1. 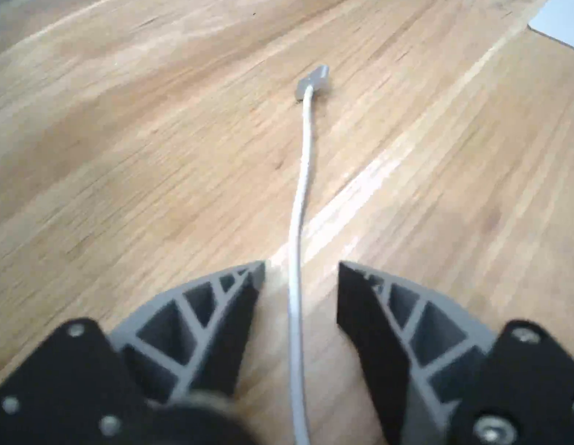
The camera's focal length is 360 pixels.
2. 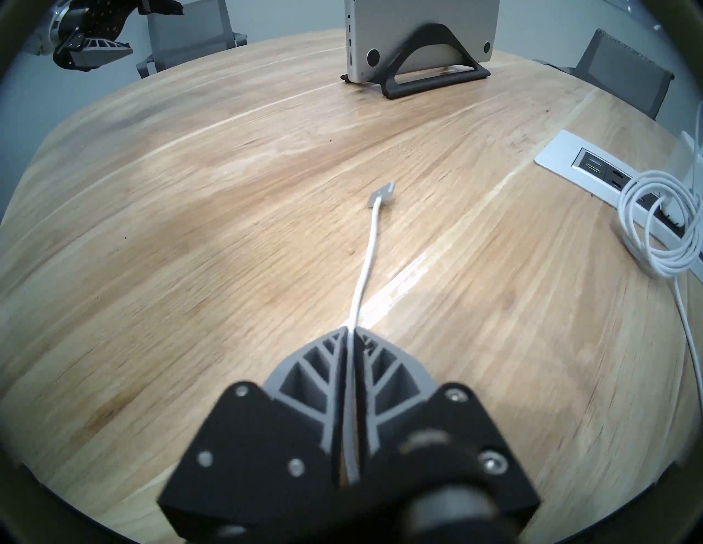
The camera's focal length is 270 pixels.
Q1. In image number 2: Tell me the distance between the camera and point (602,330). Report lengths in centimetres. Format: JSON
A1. {"estimate_cm": 11.6}

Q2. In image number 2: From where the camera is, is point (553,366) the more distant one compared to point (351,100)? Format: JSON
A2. {"estimate": false}

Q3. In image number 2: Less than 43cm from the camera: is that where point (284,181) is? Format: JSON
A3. {"estimate": true}

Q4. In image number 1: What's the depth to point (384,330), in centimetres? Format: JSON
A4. {"estimate_cm": 8.3}

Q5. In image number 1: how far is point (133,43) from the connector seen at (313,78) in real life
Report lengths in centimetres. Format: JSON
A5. {"estimate_cm": 13.0}

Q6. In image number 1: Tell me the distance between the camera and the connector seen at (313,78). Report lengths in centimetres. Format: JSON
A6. {"estimate_cm": 16.5}

